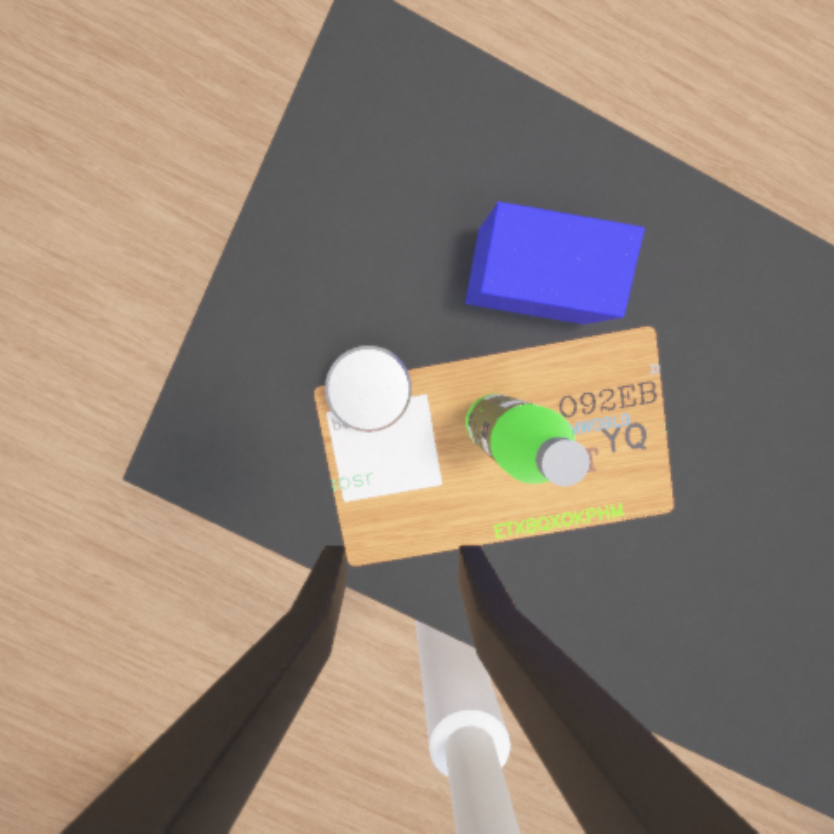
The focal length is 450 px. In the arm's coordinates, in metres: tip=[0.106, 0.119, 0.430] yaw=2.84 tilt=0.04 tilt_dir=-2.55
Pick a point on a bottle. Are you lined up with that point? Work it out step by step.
Bottle: at (527, 440)
Spot straight below the gripper: (389, 404)
Error right in the image: about 0.095 m
Error up in the image: about -0.015 m
Image right, in the arm's axes = (cos(yaw), sin(yaw)) = (cos(2.84), sin(2.84)) = (-0.955, 0.297)
Image up, in the arm's axes = (-sin(yaw), cos(yaw)) = (-0.297, -0.955)
Move = error right * image right + error up * image up = 0.095 * (-0.955, 0.297) + (-0.015) * (-0.297, -0.955) = (-0.086, 0.043) m
New position = tip + move = (0.106, 0.119) + (-0.086, 0.043) = (0.020, 0.162) m
Length of the move = sqrt((-0.086)^2 + 0.043^2) = 0.096 m
Lined up (within 0.02 m)? 0.096 >= 0.02, so no
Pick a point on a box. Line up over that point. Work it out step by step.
Box: at (553, 264)
Spot straight below the gripper: (389, 404)
Error right in the image: about 0.140 m
Error up in the image: about 0.120 m
Image right, in the arm's axes = (cos(yaw), sin(yaw)) = (cos(2.84), sin(2.84)) = (-0.955, 0.297)
Image up, in the arm's axes = (-sin(yaw), cos(yaw)) = (-0.297, -0.955)
Move = error right * image right + error up * image up = 0.140 * (-0.955, 0.297) + 0.120 * (-0.297, -0.955) = (-0.169, -0.073) m
New position = tip + move = (0.106, 0.119) + (-0.169, -0.073) = (-0.063, 0.046) m
Length of the move = sqrt((-0.169)^2 + (-0.073)^2) = 0.184 m
Already lined up (within 0.02 m)? 0.184 >= 0.02, so no
